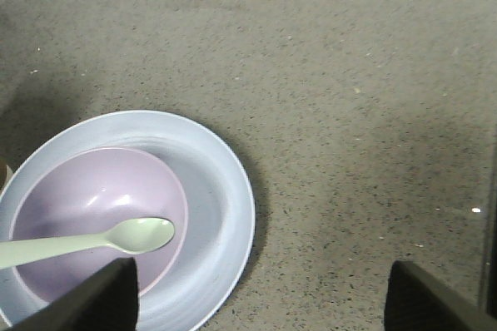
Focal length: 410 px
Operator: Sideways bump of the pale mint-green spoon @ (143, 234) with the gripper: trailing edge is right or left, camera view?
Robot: right
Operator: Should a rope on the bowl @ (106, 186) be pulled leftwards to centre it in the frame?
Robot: no
